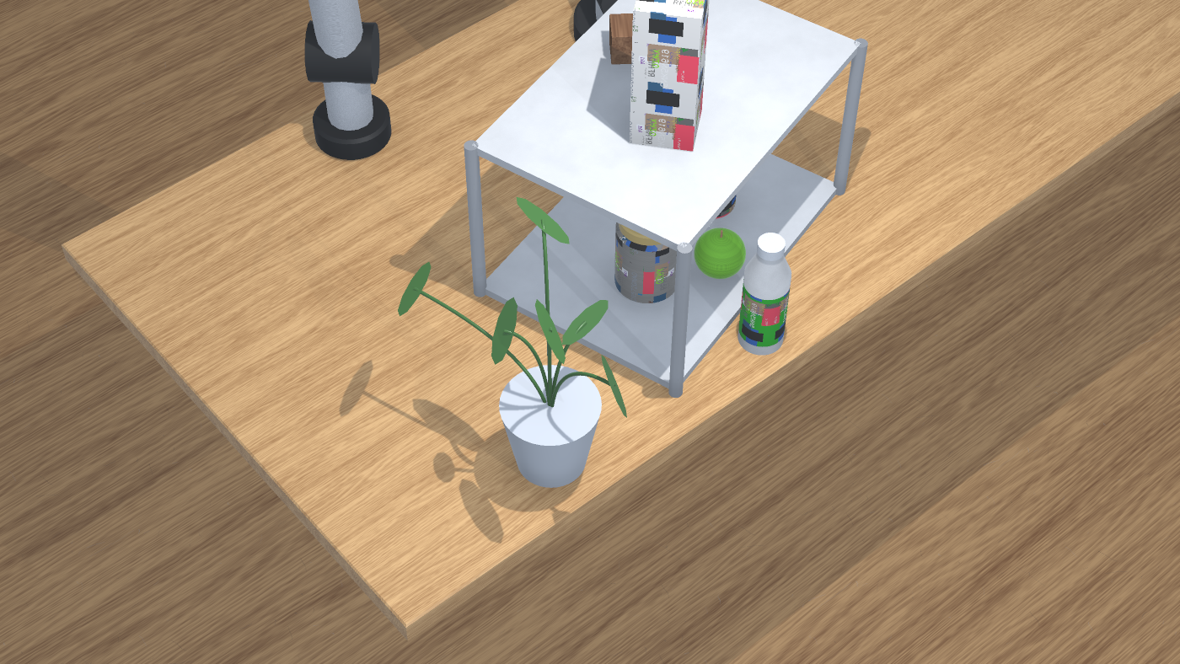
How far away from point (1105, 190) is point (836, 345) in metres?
0.602

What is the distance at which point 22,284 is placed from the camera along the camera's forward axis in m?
3.035

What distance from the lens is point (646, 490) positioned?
9.101 feet

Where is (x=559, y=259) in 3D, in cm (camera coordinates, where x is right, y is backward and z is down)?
(-3.6, -219.0, -8.6)

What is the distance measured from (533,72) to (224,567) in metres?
0.859

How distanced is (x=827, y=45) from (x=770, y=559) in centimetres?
88.8

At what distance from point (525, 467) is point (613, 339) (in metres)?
0.218

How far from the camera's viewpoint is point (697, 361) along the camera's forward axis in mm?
2093

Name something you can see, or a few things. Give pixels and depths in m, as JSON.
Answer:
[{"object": "block", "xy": [620, 38], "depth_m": 2.043}, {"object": "bottle", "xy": [764, 297], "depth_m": 2.034}]

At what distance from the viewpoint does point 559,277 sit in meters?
2.171

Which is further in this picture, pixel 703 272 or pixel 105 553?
pixel 105 553

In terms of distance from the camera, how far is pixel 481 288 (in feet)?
7.068

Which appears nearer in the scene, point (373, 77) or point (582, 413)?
point (582, 413)

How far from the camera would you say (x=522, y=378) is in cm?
196.3

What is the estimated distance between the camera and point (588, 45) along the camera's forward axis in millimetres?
2093

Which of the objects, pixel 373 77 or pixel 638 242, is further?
pixel 373 77

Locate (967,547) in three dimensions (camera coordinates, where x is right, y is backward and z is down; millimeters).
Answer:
(551, -2711, 314)

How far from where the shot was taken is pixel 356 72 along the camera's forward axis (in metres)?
2.208
